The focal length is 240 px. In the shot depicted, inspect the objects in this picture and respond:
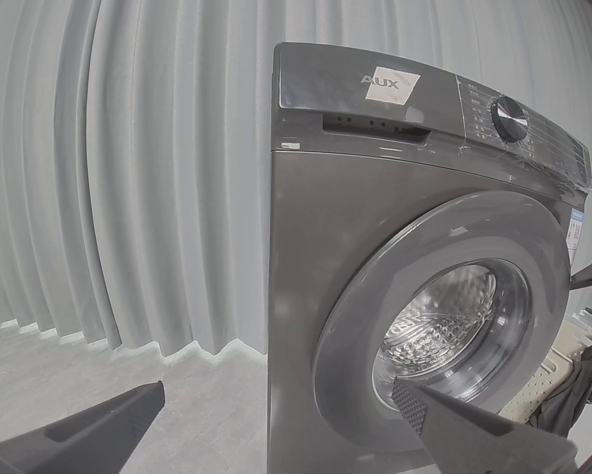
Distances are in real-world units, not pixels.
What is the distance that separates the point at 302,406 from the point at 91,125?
0.983 meters

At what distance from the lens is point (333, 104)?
0.729ft

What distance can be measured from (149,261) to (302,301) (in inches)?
27.24

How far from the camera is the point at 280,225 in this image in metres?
0.258

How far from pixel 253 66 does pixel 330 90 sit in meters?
0.604

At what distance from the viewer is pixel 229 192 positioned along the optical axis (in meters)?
0.761

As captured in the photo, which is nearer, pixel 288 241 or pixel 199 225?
pixel 288 241

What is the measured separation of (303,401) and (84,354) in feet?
3.384

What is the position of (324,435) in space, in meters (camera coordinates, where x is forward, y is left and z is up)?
(0.342, -0.060, -0.351)

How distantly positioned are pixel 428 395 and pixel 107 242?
0.951 meters

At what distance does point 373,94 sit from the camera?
0.225 metres

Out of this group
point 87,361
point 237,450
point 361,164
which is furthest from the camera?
point 87,361

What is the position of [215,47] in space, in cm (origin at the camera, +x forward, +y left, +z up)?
(64.4, 24.4, 62.5)

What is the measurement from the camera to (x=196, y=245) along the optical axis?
0.764m

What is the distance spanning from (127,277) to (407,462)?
1.070 metres

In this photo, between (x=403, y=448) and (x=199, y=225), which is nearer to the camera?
(x=403, y=448)

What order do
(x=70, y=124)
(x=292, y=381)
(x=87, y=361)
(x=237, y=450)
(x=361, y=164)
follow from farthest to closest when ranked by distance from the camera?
(x=87, y=361) → (x=70, y=124) → (x=237, y=450) → (x=292, y=381) → (x=361, y=164)

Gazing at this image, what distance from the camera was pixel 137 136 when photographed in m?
0.644

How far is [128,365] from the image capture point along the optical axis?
2.374ft

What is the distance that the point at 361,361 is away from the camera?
0.280 m

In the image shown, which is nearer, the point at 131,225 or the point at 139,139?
the point at 139,139

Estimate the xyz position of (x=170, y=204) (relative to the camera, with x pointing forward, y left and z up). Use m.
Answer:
(0.758, 0.429, 0.119)

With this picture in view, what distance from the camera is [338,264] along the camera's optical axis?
0.272 metres
